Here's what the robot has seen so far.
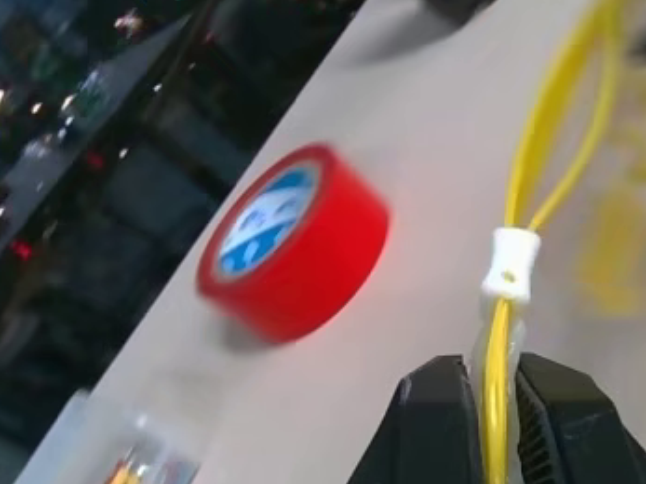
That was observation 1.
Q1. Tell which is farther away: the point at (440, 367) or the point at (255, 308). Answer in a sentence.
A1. That would be the point at (255, 308).

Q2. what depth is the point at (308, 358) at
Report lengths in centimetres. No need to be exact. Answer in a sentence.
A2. It's about 39 cm away.

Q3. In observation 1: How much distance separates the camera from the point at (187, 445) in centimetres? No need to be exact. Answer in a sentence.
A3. The camera is 41 cm from the point at (187, 445).

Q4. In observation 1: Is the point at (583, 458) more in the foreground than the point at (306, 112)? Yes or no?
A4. yes

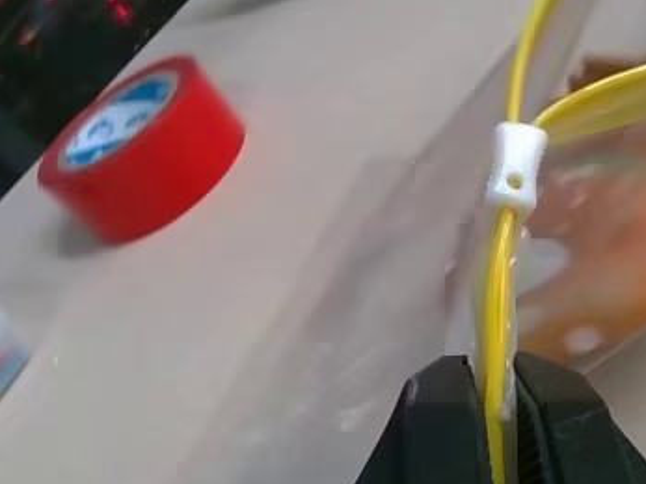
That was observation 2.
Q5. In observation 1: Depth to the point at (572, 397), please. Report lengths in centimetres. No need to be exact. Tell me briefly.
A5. 7 cm or so.

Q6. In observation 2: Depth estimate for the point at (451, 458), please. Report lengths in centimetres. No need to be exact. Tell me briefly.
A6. Somewhere near 7 cm.

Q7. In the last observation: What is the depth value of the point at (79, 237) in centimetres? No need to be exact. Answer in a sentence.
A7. It's roughly 47 cm from the lens.

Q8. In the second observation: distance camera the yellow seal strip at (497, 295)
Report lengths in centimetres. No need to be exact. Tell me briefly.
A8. Looks like 9 cm.

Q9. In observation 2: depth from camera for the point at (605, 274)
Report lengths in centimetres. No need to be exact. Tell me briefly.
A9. About 15 cm.

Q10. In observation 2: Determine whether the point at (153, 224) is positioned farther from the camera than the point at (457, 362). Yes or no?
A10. yes

